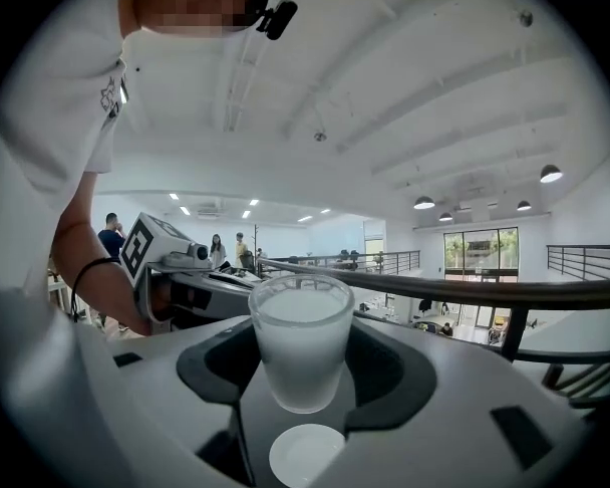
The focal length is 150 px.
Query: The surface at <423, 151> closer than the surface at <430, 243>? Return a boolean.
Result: true
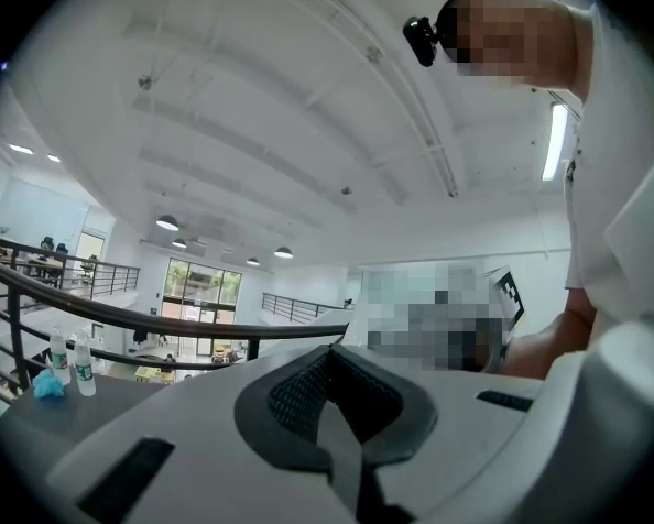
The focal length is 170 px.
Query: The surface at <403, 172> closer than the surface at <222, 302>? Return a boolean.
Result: true
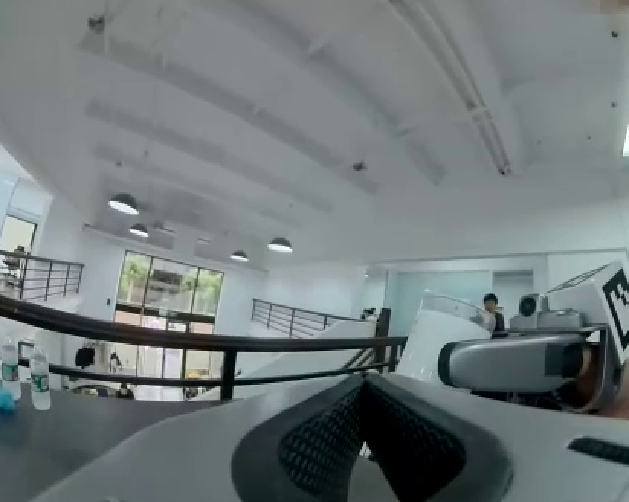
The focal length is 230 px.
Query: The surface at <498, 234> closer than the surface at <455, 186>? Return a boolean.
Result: true
